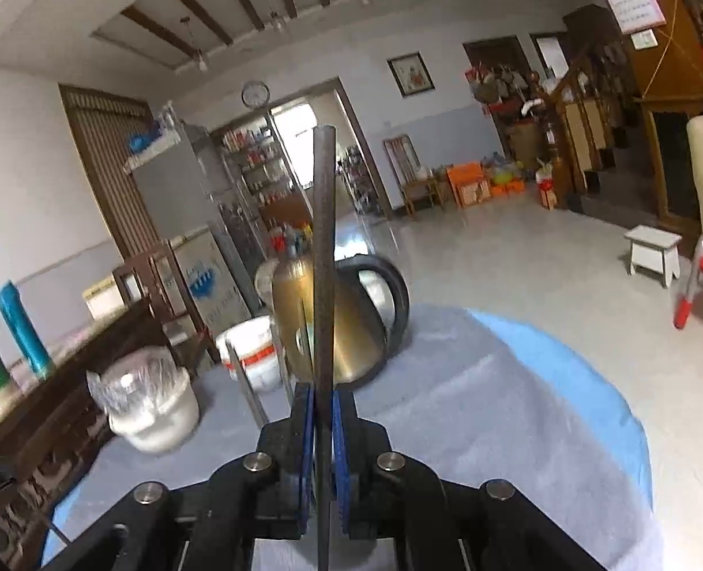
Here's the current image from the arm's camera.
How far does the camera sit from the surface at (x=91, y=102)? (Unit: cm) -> 217.5 cm
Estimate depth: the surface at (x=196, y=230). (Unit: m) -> 2.324 m
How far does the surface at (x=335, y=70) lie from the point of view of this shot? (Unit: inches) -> 157.0 in
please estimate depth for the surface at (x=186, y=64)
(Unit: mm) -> 3134 mm
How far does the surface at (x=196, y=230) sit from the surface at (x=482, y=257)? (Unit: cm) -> 204.0 cm
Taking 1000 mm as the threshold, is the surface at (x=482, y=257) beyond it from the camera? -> Yes
